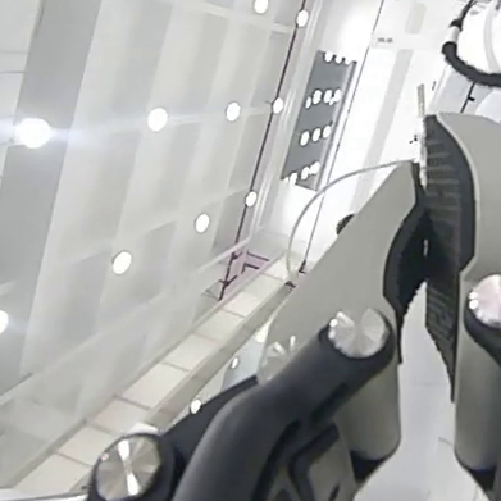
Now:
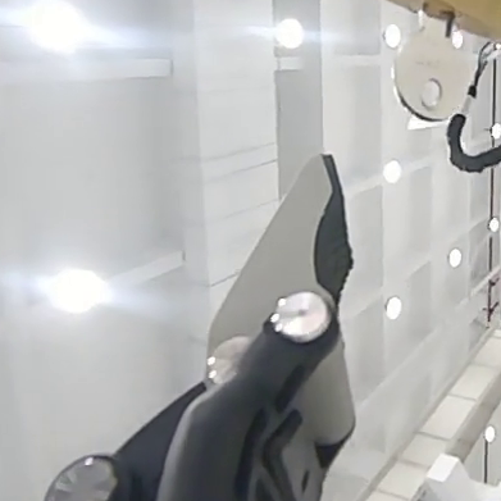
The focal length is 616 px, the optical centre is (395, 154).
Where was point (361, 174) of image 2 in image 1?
[119, 113]
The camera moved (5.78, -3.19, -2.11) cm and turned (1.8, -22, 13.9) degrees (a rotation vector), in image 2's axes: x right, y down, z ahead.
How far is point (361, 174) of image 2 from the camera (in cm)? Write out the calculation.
Match in image 1: (119, 113)
Lens distortion: too large to triangulate
Estimated depth ~ 576.5 cm
